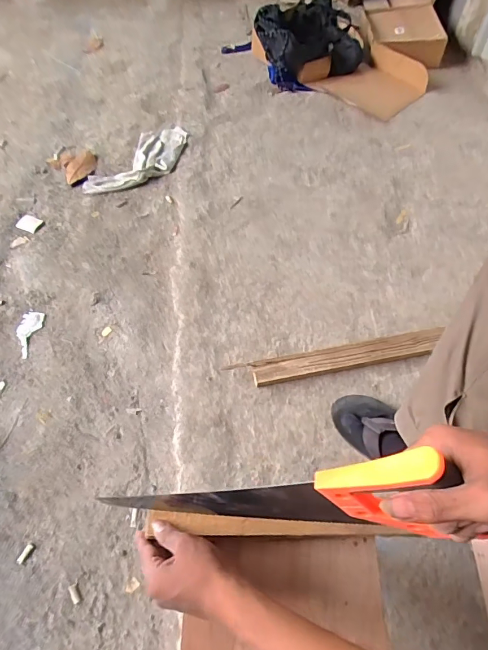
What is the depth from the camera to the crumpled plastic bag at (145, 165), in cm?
122.8
